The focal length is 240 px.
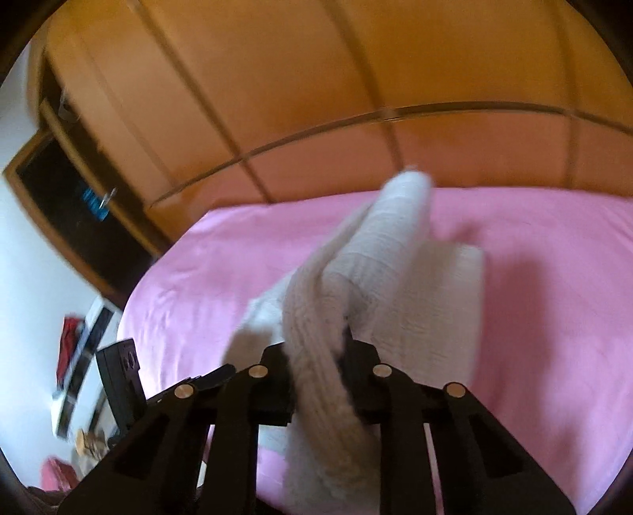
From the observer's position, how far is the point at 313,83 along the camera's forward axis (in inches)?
14.54

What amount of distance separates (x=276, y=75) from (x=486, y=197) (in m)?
0.458

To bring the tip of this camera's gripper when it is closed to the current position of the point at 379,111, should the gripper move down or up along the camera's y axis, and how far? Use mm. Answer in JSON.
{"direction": "up", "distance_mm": 321}

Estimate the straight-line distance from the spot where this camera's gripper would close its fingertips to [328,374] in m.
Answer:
0.046

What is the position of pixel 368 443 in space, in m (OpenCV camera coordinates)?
(0.018, 0.061, 0.065)

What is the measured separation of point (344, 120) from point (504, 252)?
1.215 feet

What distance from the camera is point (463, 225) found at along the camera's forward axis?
330mm

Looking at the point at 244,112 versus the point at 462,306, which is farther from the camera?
the point at 244,112

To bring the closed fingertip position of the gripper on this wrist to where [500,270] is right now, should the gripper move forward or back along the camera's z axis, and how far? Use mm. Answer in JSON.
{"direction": "forward", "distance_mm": 129}

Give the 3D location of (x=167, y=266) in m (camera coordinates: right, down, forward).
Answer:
(-0.461, 0.006, 0.660)

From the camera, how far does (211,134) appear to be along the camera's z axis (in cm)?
53.3

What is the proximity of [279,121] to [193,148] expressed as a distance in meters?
0.308

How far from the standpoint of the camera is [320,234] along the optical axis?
0.465 meters

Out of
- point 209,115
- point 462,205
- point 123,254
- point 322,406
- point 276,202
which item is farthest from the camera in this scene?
point 123,254

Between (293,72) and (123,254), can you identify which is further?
(123,254)

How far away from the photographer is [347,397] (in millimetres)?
74

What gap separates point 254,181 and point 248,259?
0.239m

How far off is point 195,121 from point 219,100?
0.369 ft

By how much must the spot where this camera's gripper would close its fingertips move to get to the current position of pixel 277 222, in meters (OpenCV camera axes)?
(-0.088, -0.134, 0.427)

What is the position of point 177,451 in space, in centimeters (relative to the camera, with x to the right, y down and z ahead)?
(-3.5, 4.8, 4.1)

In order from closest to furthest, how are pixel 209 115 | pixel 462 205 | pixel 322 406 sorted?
pixel 322 406 → pixel 462 205 → pixel 209 115

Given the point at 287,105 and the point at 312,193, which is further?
the point at 312,193

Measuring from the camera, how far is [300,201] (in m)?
0.581

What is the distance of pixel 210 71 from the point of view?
377 mm

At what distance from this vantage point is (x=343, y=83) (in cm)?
35.3

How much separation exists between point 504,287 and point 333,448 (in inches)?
11.64

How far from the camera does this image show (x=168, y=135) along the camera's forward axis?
566mm
